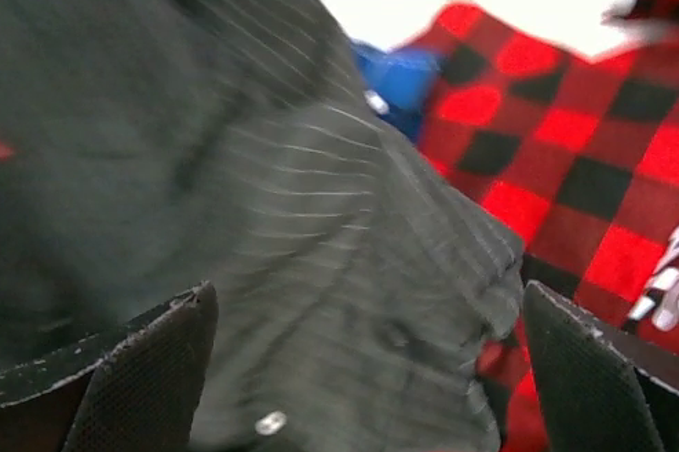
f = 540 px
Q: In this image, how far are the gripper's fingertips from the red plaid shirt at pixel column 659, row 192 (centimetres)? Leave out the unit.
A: 24.6
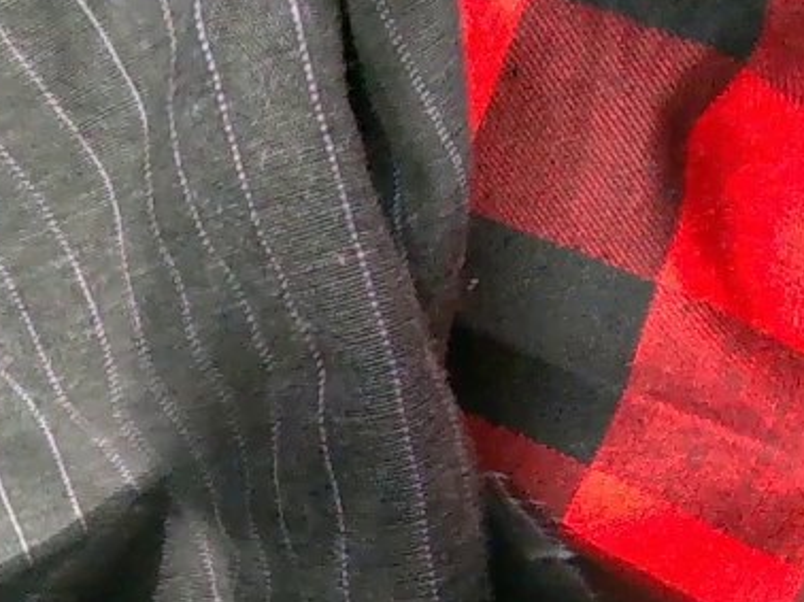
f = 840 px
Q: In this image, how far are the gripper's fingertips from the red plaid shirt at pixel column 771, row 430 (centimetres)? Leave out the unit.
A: 7.6
